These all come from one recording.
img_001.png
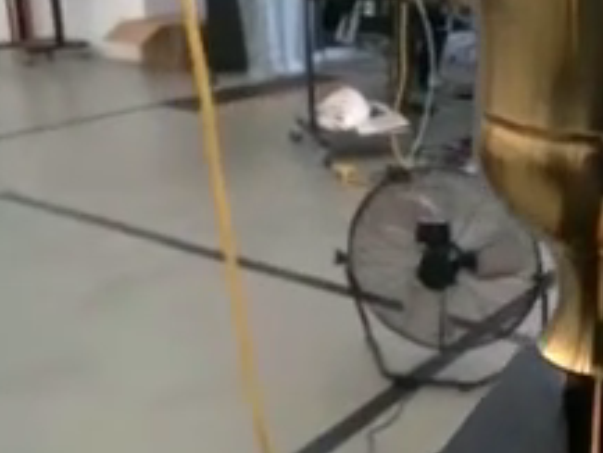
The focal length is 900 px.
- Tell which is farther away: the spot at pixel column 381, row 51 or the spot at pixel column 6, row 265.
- the spot at pixel column 381, row 51
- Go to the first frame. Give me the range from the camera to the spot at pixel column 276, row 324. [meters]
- 2.94 m
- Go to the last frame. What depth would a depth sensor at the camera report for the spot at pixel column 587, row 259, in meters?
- 0.09 m
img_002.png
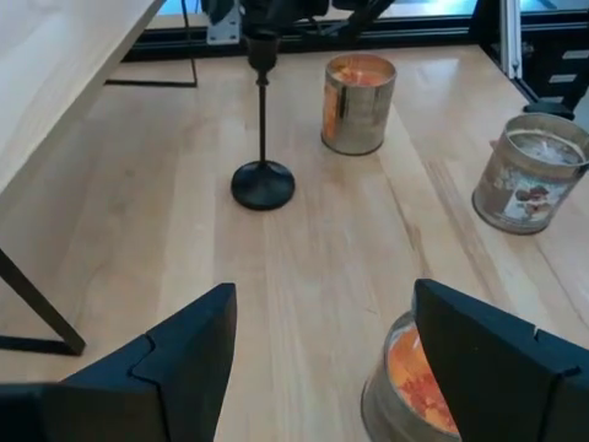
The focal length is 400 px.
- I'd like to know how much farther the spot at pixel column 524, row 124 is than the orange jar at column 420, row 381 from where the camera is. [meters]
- 0.15 m
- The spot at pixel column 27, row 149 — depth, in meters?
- 0.24 m
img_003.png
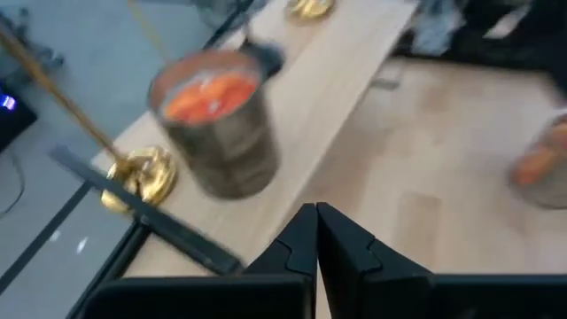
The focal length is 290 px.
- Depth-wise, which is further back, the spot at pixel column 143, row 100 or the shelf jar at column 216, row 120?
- the spot at pixel column 143, row 100
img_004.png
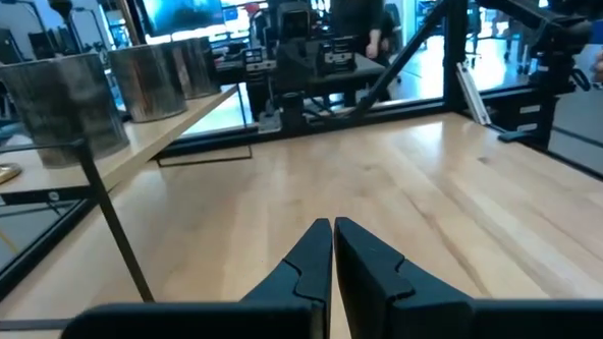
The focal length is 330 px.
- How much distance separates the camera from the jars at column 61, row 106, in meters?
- 0.27 m
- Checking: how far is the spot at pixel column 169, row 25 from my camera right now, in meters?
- 0.99 m
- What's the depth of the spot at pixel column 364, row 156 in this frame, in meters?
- 0.58 m
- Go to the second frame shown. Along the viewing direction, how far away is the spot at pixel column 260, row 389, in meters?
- 0.29 m
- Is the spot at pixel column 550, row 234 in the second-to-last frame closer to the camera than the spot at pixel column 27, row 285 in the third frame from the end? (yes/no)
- no
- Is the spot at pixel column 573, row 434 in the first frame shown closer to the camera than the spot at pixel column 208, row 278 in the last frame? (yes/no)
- yes
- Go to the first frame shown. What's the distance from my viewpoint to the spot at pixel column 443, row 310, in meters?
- 2.44 m
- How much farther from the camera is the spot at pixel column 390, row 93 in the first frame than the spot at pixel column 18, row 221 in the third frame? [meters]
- 3.21 m
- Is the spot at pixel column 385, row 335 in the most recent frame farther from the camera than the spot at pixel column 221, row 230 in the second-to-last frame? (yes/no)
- no
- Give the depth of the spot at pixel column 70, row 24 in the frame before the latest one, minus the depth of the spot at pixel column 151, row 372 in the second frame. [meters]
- 2.65 m
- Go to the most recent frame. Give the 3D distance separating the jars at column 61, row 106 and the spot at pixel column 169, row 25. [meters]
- 0.85 m
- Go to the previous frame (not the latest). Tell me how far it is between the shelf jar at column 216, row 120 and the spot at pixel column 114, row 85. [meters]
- 2.32 m
